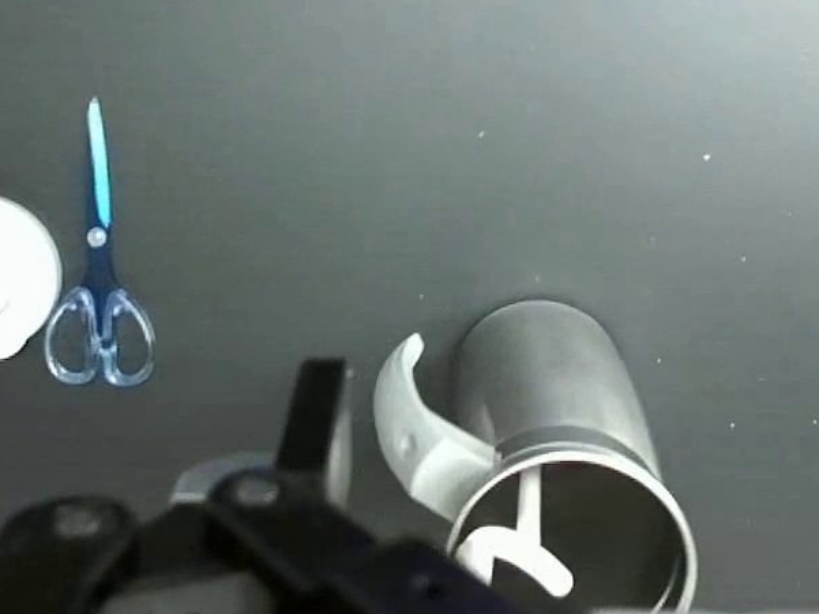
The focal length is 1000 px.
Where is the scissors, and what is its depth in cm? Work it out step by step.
Pixel: (98, 302)
Edge pixels: (99, 107), (99, 374)
Size in pixels = 374 - 107 = 267 px
Actual size ≈ 15.2 cm
Distance from the camera = focal length · actual size / size in pixels = 1000 · 15.2 / 267 = 56.9 cm
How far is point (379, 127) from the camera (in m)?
0.55
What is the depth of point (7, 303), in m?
0.57
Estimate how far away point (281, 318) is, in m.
0.57
